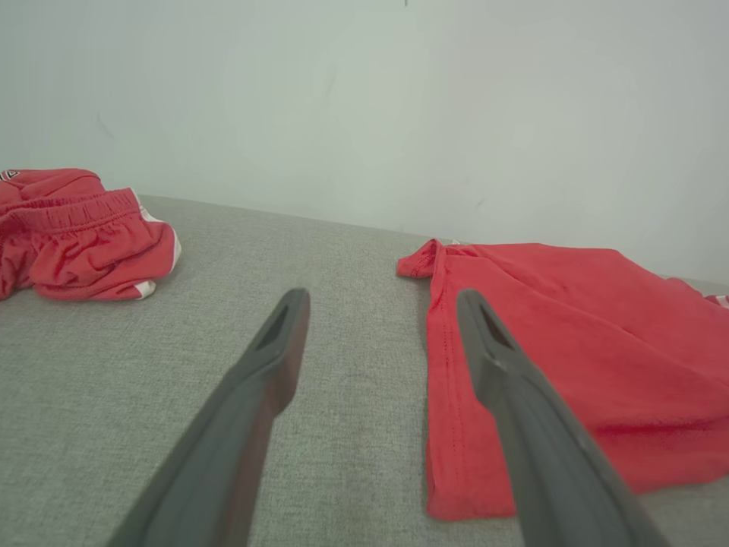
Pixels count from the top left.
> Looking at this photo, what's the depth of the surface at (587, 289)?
310 millimeters
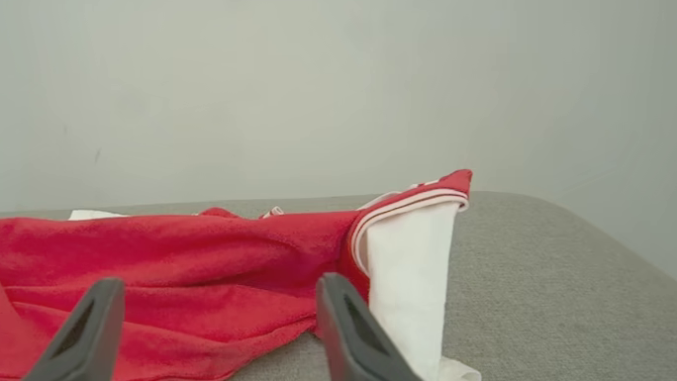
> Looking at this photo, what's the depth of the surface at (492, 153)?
721 millimeters
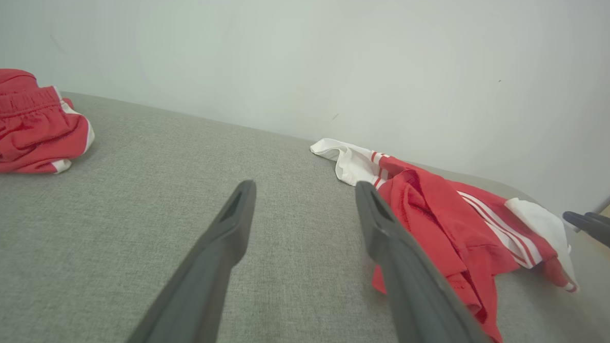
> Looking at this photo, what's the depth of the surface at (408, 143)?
698 millimeters
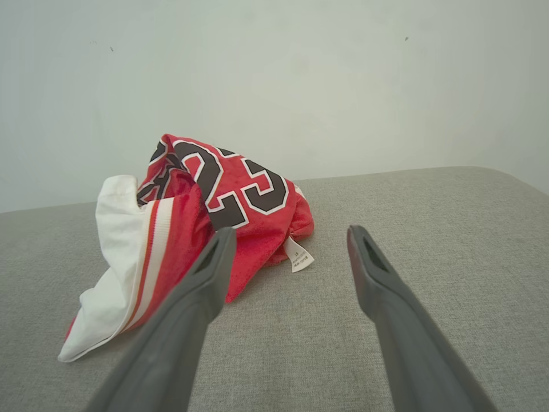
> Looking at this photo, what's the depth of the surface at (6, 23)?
603 millimeters
